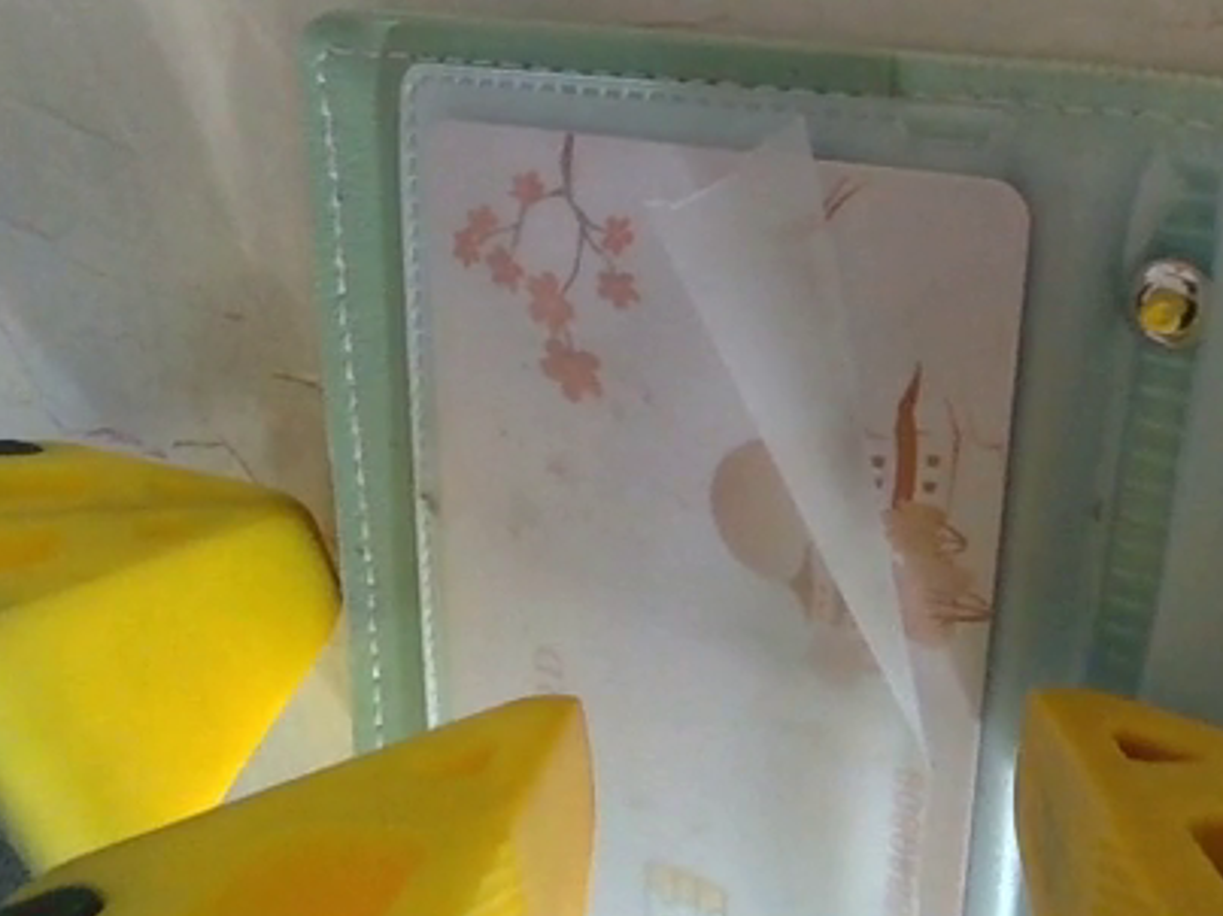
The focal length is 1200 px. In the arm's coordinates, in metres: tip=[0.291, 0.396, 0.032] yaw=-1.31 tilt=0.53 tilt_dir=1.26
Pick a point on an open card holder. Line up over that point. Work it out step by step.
Open card holder: pixel (365, 338)
Where the gripper would land: (845, 708)
Offset right in the picture ≈ -0.052 m
Offset up in the picture ≈ 0.027 m
Picture right, in the arm's axes = (cos(yaw), sin(yaw)) = (cos(-1.31), sin(-1.31)) = (0.258, -0.966)
Picture up, in the arm's axes = (-sin(yaw), cos(yaw)) = (0.966, 0.258)
Move = offset right × picture right + offset up × picture up = -0.052 × (0.258, -0.966) + 0.027 × (0.966, 0.258) = (0.013, 0.057) m
Target = tip + move = (0.291, 0.396) + (0.013, 0.057) = (0.304, 0.453) m
Distance to move = √(0.013² + 0.057²) = 0.058 m
Lined up before the move (within 0.02 m)? 0.058 ≥ 0.02, so no
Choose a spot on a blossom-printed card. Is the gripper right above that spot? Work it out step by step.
Blossom-printed card: pixel (584, 489)
Where the gripper would land: (845, 708)
Offset right in the picture ≈ -0.025 m
Offset up in the picture ≈ 0.016 m
Picture right, in the arm's axes = (cos(yaw), sin(yaw)) = (cos(-1.31), sin(-1.31)) = (0.258, -0.966)
Picture up, in the arm's axes = (-sin(yaw), cos(yaw)) = (0.966, 0.258)
Move = offset right × picture right + offset up × picture up = -0.025 × (0.258, -0.966) + 0.016 × (0.966, 0.258) = (0.009, 0.028) m
Target = tip + move = (0.291, 0.396) + (0.009, 0.028) = (0.300, 0.424) m
Distance to move = √(0.009² + 0.028²) = 0.029 m
Lined up (within 0.02 m)? 0.029 ≥ 0.02, so no
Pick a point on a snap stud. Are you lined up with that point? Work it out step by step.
Snap stud: pixel (1163, 301)
Where the gripper would land: (845, 708)
Offset right in the picture ≈ 0.024 m
Offset up in the picture ≈ 0.036 m
Picture right, in the arm's axes = (cos(yaw), sin(yaw)) = (cos(-1.31), sin(-1.31)) = (0.258, -0.966)
Picture up, in the arm's axes = (-sin(yaw), cos(yaw)) = (0.966, 0.258)
Move = offset right × picture right + offset up × picture up = 0.024 × (0.258, -0.966) + 0.036 × (0.966, 0.258) = (0.041, -0.014) m
Target = tip + move = (0.291, 0.396) + (0.041, -0.014) = (0.332, 0.382) m
Distance to move = √(0.041² + (-0.014)²) = 0.043 m
Lined up (within 0.02 m)? 0.043 ≥ 0.02, so no
